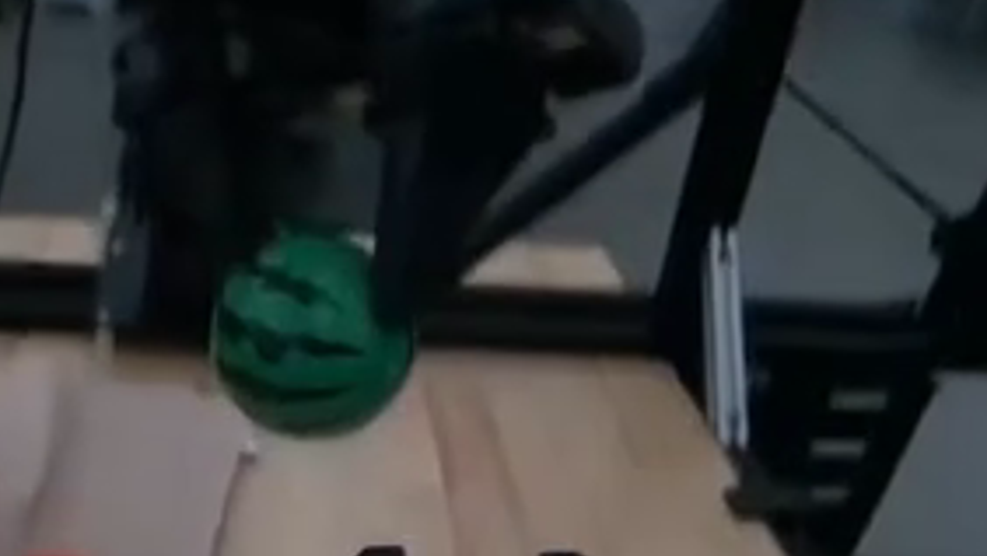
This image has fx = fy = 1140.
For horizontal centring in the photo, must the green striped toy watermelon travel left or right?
Right.
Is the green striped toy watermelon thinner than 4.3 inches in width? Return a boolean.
True
